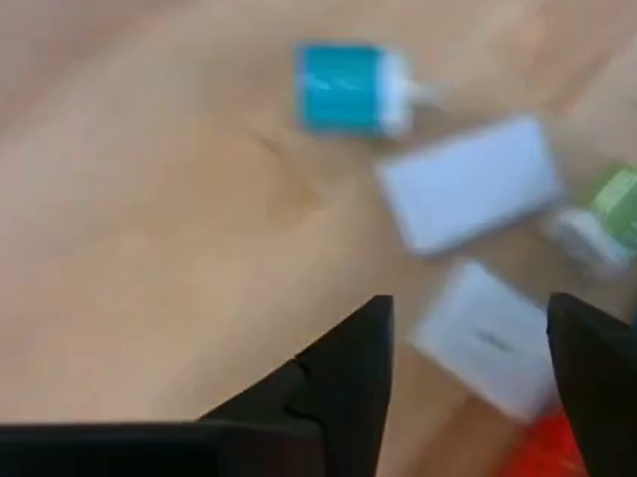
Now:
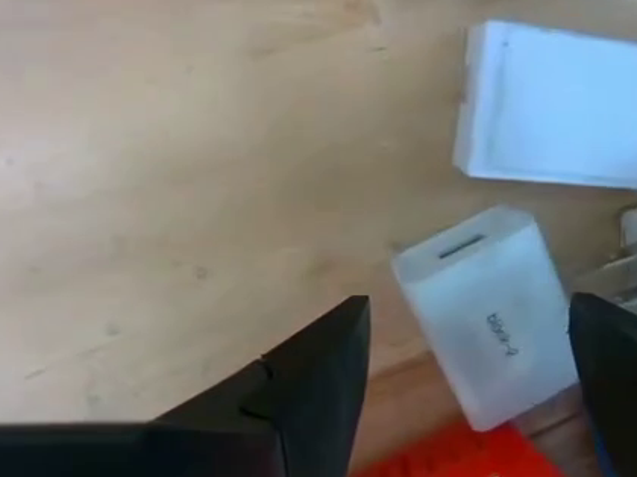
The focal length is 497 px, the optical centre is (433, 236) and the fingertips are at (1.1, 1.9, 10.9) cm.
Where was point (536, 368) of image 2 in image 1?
[533, 360]
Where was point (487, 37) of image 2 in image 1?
[390, 179]
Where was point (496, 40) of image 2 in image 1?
[394, 176]
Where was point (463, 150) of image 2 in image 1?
[411, 243]
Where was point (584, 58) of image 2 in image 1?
[450, 159]
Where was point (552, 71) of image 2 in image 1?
[436, 175]
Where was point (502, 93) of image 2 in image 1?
[418, 202]
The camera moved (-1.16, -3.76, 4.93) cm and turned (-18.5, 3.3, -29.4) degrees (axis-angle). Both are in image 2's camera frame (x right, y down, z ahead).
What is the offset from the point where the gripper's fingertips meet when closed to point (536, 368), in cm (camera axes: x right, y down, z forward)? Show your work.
Same point in image 1: (533, 360)
Lens distortion: small
Without the rotation = (533, 360) rotated by (18.5, -3.3, 29.4) degrees = (470, 228)
Shift in y = 228 - 368 = -140 px
Pixels from centre = 228 - 236 = -8 px
Depth = (focal length * move down - pixels from centre * move ahead) / shift = (497 * (-3.76) - (-8) * 4.93) / (-140) = (-1868.72 - (-39.44)) / (-140) = -1829.28 / (-140) = 13.1 cm
Right of the camera = (x - centre x) * depth / focal length = (536 - 433) * 13.1 / 497 = 2.7 cm
Down from the camera = (y - centre y) * depth / focal length = (368 - 236) * 13.1 / 497 = 3.5 cm
From the fingertips = (right, down, depth) - fingertips = (2.7, 3.5, 13.1) - (1.1, 1.9, 10.9) = (1.6, 1.6, 2.2) cm
Would the fingertips close on that exact spot? no
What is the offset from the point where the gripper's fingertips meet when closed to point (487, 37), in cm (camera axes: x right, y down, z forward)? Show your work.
Same point in image 1: (390, 179)
Lens distortion: small
Without the rotation = (390, 179) rotated by (18.5, -3.3, 29.4) degrees = (437, -13)
Shift in x = 437 - 487 = -50 px
Pixels from centre = 437 - 433 = 4 px
Depth = (focal length * move right - pixels from centre * move ahead) / shift = (497 * (-1.16) - 4 * 4.93) / (-50) = (-576.52 - 19.72) / (-50) = -596.24 / (-50) = 11.9 cm
Right of the camera = (x - centre x) * depth / focal length = (487 - 433) * 11.9 / 497 = 1.3 cm
Down from the camera = (y - centre y) * depth / focal length = (37 - 236) * 11.9 / 497 = -4.8 cm
From the fingertips = (right, down, depth) - fingertips = (1.3, -4.8, 11.9) - (1.1, 1.9, 10.9) = (0.2, -6.7, 1.0) cm
Would the fingertips close on that exact spot? no
